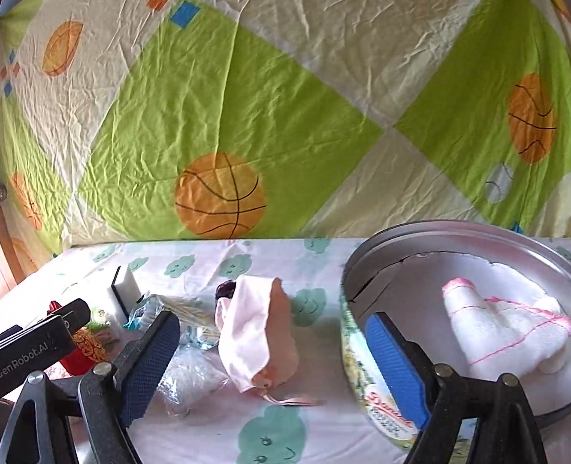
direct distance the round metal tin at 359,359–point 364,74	320 mm.
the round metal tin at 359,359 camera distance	144 mm.
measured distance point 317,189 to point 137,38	376 mm.
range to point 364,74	286 mm.
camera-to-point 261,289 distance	209 mm.
